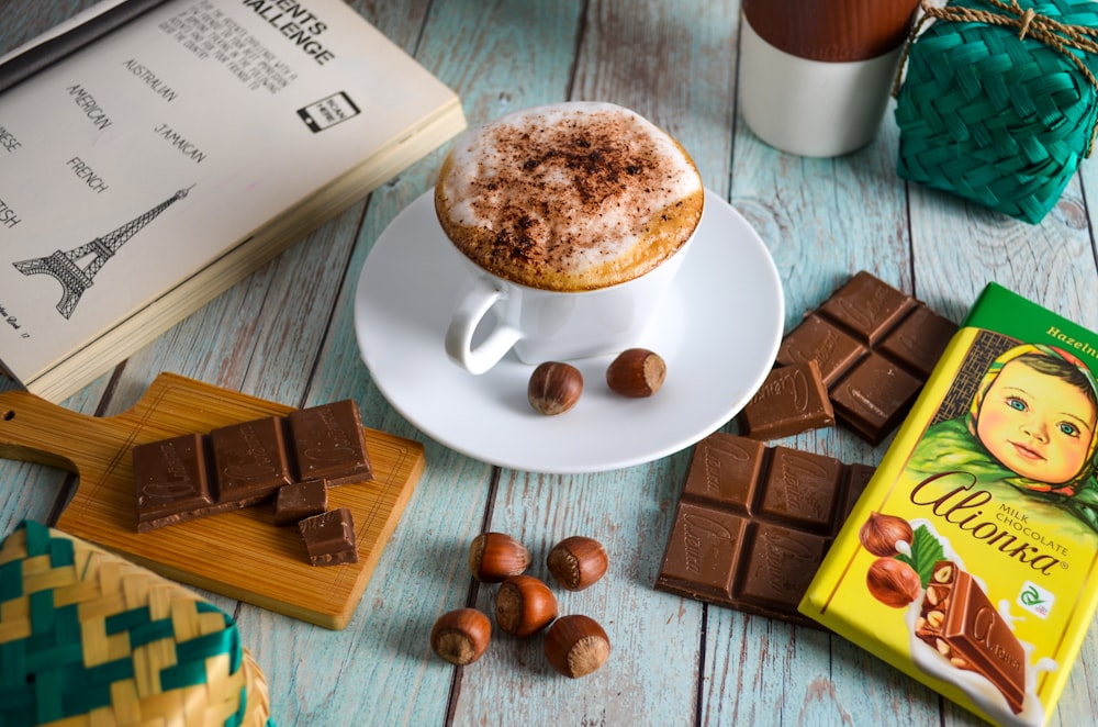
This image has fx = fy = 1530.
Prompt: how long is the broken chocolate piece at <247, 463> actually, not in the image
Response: 3.1 inches.

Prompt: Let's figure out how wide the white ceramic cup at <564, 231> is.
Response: 3.5 inches.

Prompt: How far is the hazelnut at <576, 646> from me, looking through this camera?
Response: 19.4 inches.

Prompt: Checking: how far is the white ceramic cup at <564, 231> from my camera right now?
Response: 20.0 inches.

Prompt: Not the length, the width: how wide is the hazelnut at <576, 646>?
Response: 0.8 inches.

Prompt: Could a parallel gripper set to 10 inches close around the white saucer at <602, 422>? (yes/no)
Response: Yes.

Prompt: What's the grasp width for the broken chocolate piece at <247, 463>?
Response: 1.1 inches.

